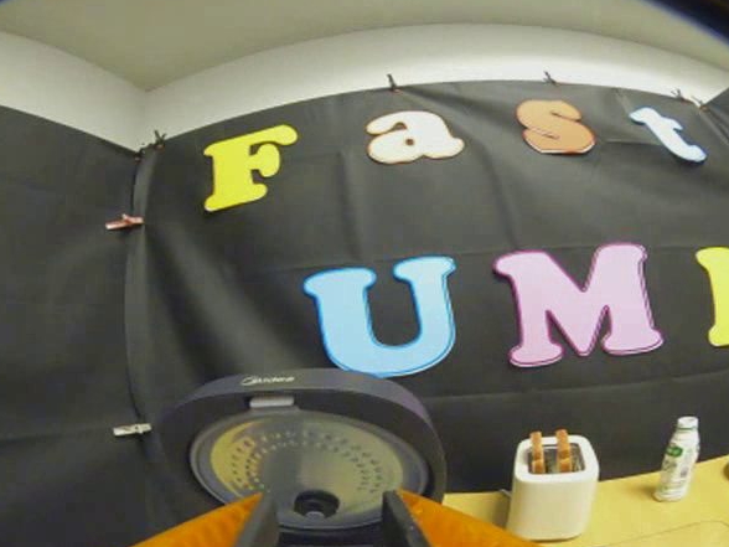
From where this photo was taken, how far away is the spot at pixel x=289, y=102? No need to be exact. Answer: 104 cm.
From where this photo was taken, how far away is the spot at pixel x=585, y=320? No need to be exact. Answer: 74 cm.
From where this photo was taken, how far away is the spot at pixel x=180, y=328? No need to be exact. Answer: 90 cm.
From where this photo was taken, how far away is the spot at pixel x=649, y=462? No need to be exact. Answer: 61 cm.
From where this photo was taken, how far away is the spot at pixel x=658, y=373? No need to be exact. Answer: 64 cm.
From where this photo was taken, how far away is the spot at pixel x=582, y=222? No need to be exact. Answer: 77 cm.
